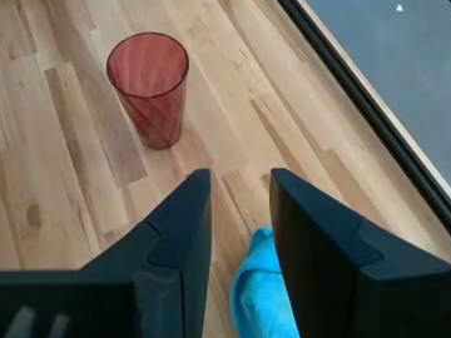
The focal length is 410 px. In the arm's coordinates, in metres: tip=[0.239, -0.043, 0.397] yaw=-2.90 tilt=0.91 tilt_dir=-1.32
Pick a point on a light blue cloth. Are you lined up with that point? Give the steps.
Light blue cloth: at (258, 297)
Going straight down, the gripper lands at: (220, 325)
Offset right in the image ≈ 0.041 m
Offset up in the image ≈ 0.023 m
Image right, in the arm's axes = (cos(yaw), sin(yaw)) = (cos(-2.90), sin(-2.90)) = (-0.971, -0.239)
Image up, in the arm's axes = (-sin(yaw), cos(yaw)) = (0.239, -0.971)
Move = offset right · image right + offset up · image up = 0.041 · (-0.971, -0.239) + 0.023 · (0.239, -0.971) = (-0.034, -0.032) m
New position = tip + move = (0.239, -0.043) + (-0.034, -0.032) = (0.205, -0.075) m
Length of the move = √((-0.034)² + (-0.032)²) = 0.047 m
Lined up (within 0.02 m)? 0.047 ≥ 0.02, so no
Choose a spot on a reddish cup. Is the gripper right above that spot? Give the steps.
Reddish cup: at (147, 60)
Going straight down, the gripper lands at: (220, 325)
Offset right in the image ≈ -0.085 m
Offset up in the image ≈ 0.272 m
Image right, in the arm's axes = (cos(yaw), sin(yaw)) = (cos(-2.90), sin(-2.90)) = (-0.971, -0.239)
Image up, in the arm's axes = (-sin(yaw), cos(yaw)) = (0.239, -0.971)
Move = offset right · image right + offset up · image up = -0.085 · (-0.971, -0.239) + 0.272 · (0.239, -0.971) = (0.148, -0.244) m
New position = tip + move = (0.239, -0.043) + (0.148, -0.244) = (0.387, -0.287) m
Length of the move = √(0.148² + (-0.244)²) = 0.285 m
Lined up (within 0.02 m)? 0.285 ≥ 0.02, so no
